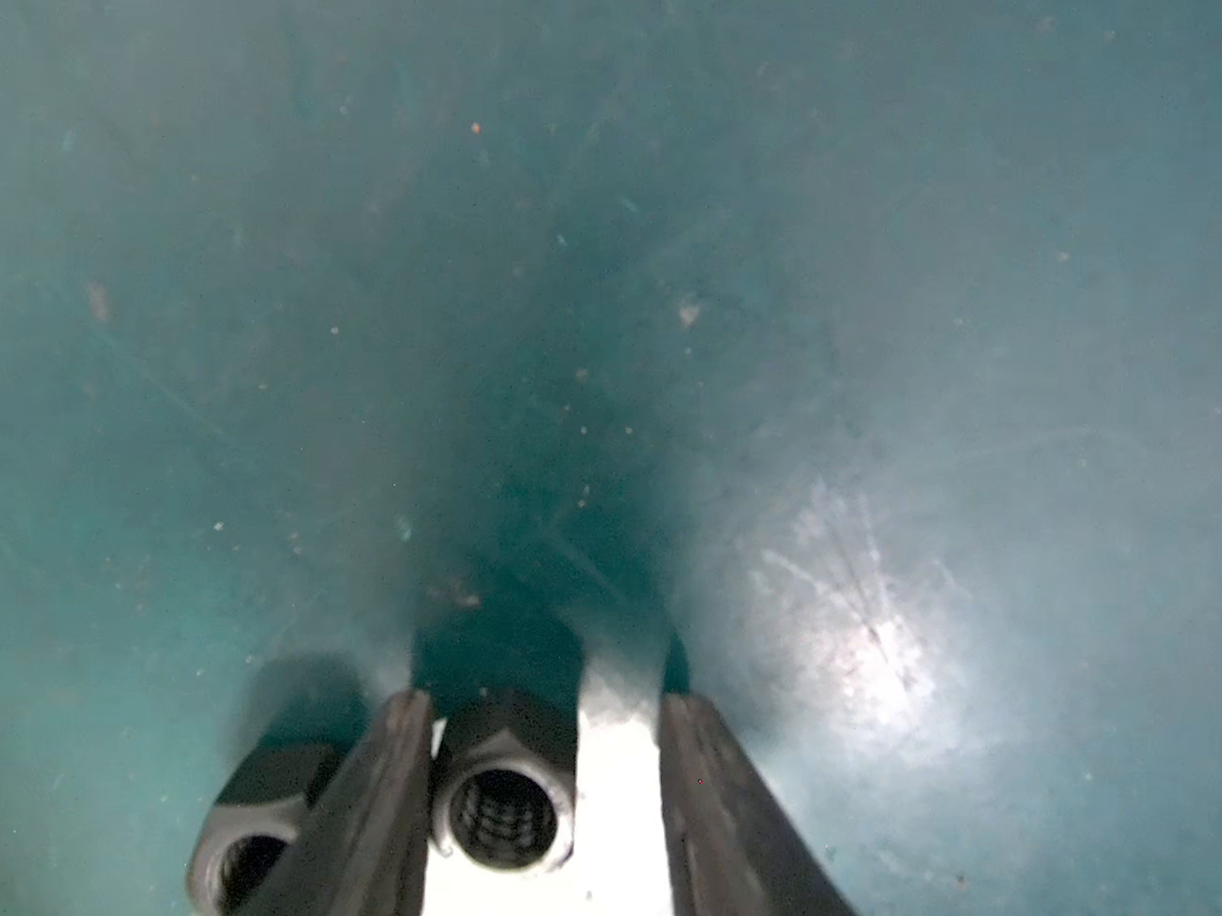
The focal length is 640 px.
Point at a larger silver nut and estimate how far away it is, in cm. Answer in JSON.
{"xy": [503, 772], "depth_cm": 9.5}
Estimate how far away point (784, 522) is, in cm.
9.2
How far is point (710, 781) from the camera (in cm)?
7.4
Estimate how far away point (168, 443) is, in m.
0.096
